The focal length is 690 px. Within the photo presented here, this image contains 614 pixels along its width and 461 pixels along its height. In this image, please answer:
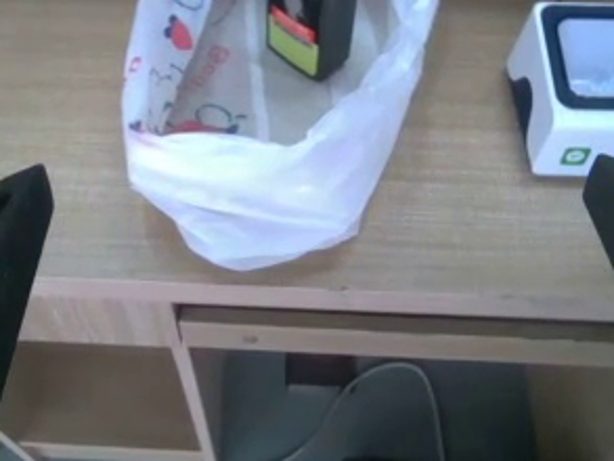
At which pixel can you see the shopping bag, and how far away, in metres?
(252, 158), 0.388 metres

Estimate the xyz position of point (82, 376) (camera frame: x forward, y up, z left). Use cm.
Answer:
(100.2, -21.3, 32.9)

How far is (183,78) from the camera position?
52.8 centimetres

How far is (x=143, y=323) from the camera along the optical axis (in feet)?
1.758

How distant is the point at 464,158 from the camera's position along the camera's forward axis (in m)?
0.515

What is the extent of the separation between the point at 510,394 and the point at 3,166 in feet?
3.037

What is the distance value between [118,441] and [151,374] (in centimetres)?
10.4

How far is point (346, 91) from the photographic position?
53.8 cm

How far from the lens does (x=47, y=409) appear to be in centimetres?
97.4

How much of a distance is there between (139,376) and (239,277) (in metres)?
0.630

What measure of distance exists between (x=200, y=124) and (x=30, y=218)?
1.328ft

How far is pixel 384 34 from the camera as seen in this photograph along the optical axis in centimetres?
56.4

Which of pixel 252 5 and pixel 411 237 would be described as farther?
pixel 252 5

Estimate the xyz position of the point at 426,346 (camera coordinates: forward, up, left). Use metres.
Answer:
(0.558, -0.091, -0.091)

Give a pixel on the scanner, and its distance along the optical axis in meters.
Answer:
[596, 89], 0.480 meters

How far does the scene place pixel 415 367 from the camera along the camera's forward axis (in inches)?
46.51

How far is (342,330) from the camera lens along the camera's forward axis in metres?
0.534

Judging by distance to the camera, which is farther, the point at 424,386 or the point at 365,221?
the point at 424,386
